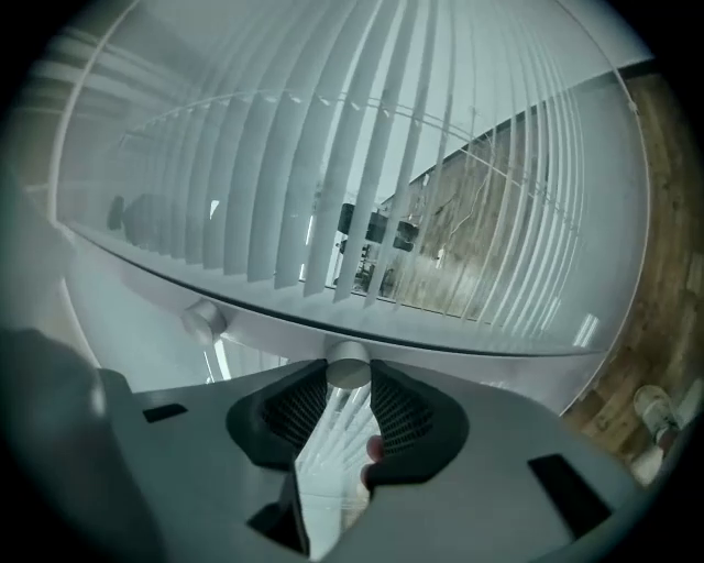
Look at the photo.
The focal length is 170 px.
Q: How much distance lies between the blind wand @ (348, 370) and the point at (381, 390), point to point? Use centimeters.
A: 2.2 centimeters
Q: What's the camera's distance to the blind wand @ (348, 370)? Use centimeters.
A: 8.8 centimeters
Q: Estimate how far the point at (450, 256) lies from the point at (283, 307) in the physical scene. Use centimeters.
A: 10.9 centimeters
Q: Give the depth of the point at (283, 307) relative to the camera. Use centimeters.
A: 9.5 centimeters
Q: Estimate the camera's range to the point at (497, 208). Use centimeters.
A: 8.2 centimeters
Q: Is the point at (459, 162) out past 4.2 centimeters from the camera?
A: Yes
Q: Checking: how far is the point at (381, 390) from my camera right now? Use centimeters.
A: 7.3 centimeters
